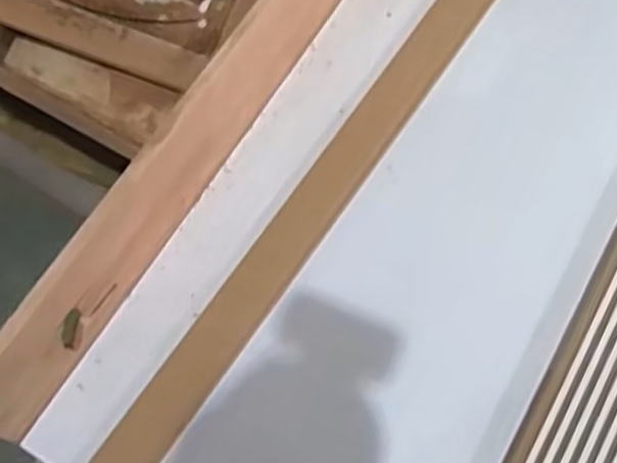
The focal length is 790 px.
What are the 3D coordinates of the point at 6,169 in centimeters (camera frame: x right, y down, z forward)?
(-71.4, -14.9, 186.1)

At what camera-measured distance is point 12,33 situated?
918 mm

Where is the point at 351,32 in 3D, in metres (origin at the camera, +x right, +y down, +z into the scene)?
(0.051, -0.232, 0.905)

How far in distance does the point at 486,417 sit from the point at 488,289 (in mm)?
129

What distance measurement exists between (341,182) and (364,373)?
196 millimetres

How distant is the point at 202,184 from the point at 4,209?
1219 millimetres

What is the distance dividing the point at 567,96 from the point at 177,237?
1.509 feet

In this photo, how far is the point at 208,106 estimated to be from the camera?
2.427 feet

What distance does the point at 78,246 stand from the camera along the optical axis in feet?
2.198

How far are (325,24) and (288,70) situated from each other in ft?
0.252

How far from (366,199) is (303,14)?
0.689 feet

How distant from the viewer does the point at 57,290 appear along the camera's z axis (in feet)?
2.193

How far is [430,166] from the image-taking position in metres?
0.839

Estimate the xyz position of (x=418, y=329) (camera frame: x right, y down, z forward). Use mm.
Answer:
(110, 98, 791)

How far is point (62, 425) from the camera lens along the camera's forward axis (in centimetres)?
76.2

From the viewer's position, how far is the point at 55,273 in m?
0.661

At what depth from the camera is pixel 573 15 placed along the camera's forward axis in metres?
0.914

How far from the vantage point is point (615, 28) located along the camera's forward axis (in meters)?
0.911
